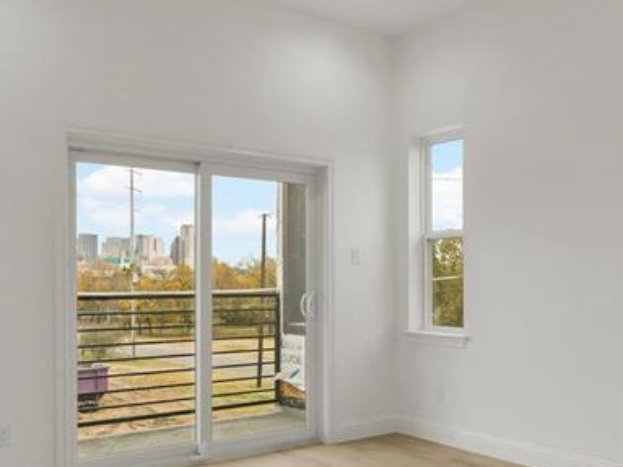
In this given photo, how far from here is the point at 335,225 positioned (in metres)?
5.32

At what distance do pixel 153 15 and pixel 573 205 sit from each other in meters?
2.86

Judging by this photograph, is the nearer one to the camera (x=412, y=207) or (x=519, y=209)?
(x=519, y=209)

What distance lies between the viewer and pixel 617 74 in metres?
4.03

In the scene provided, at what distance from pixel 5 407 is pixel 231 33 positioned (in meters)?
2.74

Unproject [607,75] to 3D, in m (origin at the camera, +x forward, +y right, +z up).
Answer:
(4.08, 1.74, 0.92)

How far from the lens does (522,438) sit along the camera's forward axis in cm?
440

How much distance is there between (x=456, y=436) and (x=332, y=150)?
7.54 ft

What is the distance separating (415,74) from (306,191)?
4.08ft

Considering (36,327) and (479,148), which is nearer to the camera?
(36,327)

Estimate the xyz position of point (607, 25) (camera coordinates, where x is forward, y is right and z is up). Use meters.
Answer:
(4.10, 1.74, 1.21)

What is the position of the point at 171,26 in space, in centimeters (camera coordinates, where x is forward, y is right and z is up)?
(468, -86, 129)

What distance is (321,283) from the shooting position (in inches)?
208

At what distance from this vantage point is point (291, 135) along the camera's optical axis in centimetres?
515

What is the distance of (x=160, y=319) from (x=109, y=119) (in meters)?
1.26

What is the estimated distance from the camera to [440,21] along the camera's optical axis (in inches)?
209

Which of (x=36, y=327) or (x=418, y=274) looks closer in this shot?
(x=36, y=327)

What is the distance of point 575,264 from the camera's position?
13.7 feet

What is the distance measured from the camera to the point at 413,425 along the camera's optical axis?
528cm

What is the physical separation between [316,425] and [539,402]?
1729 millimetres

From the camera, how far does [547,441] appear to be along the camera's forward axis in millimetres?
4234
